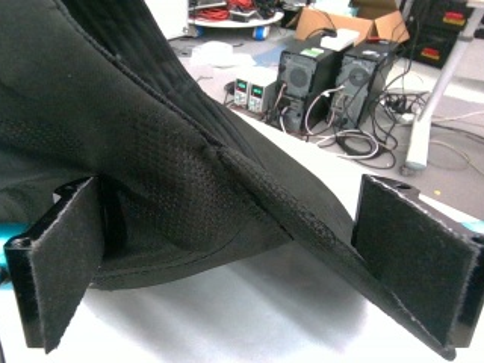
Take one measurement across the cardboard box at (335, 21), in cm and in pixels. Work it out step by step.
Real size ≈ 68.0 cm
Opposite edges: (298, 21), (403, 21)
Size in pixels = 403 - 298 = 105 px
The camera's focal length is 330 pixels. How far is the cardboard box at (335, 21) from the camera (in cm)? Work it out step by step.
Depth = focal length * real size / size in pixels = 330 * 68.0 / 105 = 213.7 cm
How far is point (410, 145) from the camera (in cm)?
138.9
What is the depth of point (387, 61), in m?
1.447
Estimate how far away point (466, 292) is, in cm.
6.6
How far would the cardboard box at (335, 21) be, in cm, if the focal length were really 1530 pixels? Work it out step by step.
Depth = focal length * real size / size in pixels = 1530 * 68.0 / 105 = 990.9 cm
